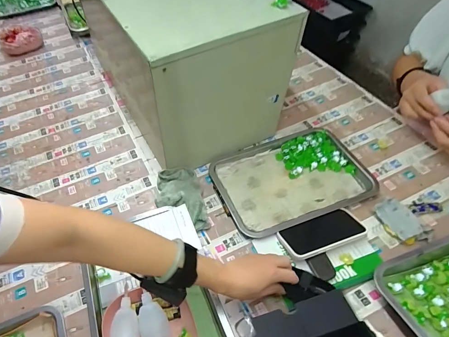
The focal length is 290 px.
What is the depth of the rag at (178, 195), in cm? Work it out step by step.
Endpoints: (195, 174), (196, 230)
True span ~ 11.5 cm
Span in the image = sqrt((196 - 195)**2 + (230 - 174)**2) = 56 px
Distance from the camera = focal length * true span / span in the image = 290 * 11.5 / 56 = 59.6 cm
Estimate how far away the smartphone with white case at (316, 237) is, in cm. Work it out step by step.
Endpoints: (285, 249), (358, 220)
True span ~ 14.5 cm
Span in the image = sqrt((358 - 285)**2 + (249 - 220)**2) = 79 px
Distance from the camera = focal length * true span / span in the image = 290 * 14.5 / 79 = 53.2 cm
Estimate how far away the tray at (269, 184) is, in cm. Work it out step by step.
Endpoints: (222, 206), (355, 157)
True span ~ 30.6 cm
Span in the image = sqrt((355 - 222)**2 + (206 - 157)**2) = 142 px
Distance from the camera = focal length * true span / span in the image = 290 * 30.6 / 142 = 62.5 cm
